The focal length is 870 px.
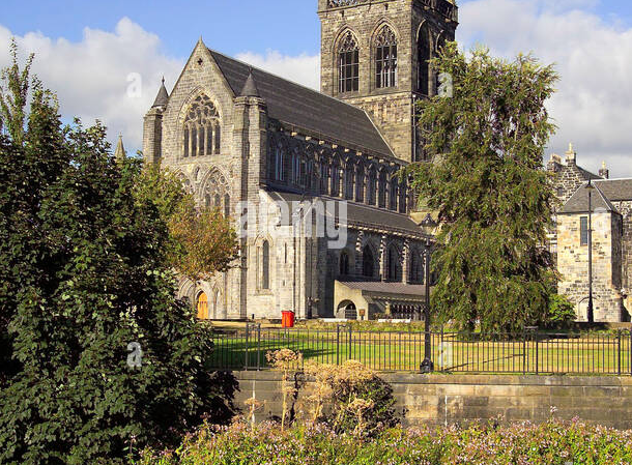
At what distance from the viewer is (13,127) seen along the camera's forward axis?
21142 mm

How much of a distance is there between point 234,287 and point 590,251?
69.4ft

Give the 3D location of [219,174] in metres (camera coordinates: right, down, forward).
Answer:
(-6.17, -3.67, 55.18)

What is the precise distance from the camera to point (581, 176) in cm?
6106

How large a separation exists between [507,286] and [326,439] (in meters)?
17.6

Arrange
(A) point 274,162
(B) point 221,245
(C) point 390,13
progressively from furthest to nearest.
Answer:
(C) point 390,13 → (A) point 274,162 → (B) point 221,245

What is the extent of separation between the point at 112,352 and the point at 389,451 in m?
5.15

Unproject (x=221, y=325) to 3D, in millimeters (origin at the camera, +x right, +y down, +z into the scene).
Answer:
(-4682, 4607, 42474)

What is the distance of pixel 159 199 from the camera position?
44305 millimetres

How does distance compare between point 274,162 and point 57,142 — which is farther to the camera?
point 274,162

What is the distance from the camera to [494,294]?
104ft

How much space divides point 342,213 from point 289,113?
8121mm

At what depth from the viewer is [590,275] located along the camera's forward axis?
2065 inches

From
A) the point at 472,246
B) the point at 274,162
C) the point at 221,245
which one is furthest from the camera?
the point at 274,162

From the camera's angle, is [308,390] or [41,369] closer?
[41,369]

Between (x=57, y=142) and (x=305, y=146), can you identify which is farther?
(x=305, y=146)

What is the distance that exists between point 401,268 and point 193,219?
20.4m

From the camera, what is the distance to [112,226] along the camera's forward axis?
16290mm

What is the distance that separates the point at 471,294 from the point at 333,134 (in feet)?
112

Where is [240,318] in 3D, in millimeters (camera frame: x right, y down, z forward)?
(-4582, 5248, 52494)

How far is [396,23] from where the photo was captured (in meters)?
75.1

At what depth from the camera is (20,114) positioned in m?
21.8

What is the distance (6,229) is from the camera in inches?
616
